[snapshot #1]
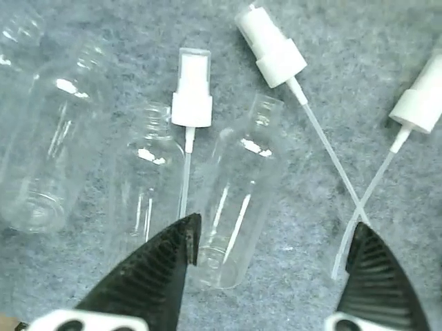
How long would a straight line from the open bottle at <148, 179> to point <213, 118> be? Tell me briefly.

About 6 centimeters apart.

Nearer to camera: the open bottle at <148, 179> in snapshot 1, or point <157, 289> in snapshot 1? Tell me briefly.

Looks like point <157, 289> in snapshot 1.

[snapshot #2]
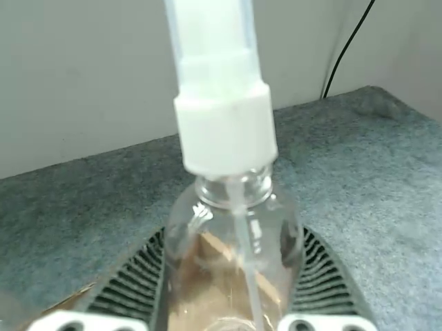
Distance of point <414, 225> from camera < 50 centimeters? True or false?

true

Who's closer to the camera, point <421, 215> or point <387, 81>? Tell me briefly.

The nearer one is point <421, 215>.

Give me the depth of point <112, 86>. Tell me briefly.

Looks like 29 centimeters.

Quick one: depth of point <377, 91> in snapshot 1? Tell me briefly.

I'd estimate 18 centimeters.

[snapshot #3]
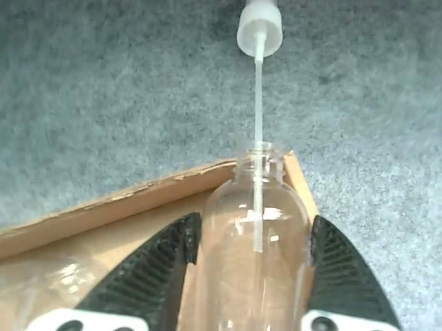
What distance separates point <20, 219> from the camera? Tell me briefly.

Maybe 15 centimeters.

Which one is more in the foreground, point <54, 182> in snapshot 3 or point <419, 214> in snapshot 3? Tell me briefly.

Point <54, 182> in snapshot 3, I think.

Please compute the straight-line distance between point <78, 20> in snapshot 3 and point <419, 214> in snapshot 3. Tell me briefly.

I'd say 22 centimeters.

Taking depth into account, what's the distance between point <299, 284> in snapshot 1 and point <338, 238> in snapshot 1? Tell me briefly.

4 centimeters

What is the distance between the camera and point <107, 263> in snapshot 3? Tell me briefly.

Estimated at 15 centimeters.

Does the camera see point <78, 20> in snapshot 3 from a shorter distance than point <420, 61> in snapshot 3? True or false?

true

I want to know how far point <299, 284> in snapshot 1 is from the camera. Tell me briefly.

Estimated at 22 centimeters.

